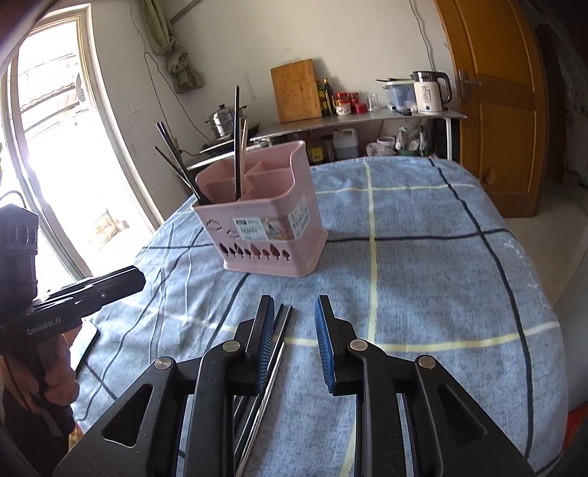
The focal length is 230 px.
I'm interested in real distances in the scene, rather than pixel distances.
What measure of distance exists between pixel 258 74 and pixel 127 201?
51.39 inches

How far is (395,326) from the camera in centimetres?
18.8

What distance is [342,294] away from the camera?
237mm

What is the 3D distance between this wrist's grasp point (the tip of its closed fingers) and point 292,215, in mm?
127

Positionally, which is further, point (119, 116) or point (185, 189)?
point (185, 189)

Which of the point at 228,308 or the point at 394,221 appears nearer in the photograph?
the point at 228,308

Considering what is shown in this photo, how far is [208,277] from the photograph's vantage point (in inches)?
12.63

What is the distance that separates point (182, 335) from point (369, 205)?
1.131ft

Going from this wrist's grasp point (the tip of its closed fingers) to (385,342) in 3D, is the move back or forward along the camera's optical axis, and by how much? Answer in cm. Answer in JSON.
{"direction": "forward", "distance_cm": 5.0}

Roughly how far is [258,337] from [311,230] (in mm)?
208

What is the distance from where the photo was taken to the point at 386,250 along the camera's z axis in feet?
0.886

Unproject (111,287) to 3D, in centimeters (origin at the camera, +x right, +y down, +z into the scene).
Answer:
(-13.5, 3.0, 12.6)

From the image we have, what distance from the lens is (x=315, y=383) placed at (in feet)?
0.555

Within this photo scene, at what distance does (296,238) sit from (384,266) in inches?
4.27

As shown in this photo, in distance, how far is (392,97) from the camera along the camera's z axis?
3.449 ft

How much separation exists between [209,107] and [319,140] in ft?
3.152

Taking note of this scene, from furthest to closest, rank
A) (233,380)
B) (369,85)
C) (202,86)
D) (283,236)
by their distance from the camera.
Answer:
(202,86)
(369,85)
(283,236)
(233,380)

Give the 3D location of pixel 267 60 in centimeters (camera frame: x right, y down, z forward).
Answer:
(-18.0, -132.2, 119.7)

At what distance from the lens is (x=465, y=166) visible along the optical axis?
3.318 feet

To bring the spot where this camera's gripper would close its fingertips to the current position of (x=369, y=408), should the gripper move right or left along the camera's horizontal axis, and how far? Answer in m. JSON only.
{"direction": "right", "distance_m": 0.020}

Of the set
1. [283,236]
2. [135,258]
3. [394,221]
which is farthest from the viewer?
[135,258]

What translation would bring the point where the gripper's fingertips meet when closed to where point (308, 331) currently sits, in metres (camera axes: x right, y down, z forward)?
(0.015, 0.048, 0.084)

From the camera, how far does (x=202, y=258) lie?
14.52 inches

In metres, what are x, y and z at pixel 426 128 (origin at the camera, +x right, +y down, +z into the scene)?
(0.888, -0.784, 1.153)

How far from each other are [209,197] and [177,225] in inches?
11.22

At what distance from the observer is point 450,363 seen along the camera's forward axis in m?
0.139

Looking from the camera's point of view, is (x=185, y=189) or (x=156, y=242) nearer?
(x=156, y=242)
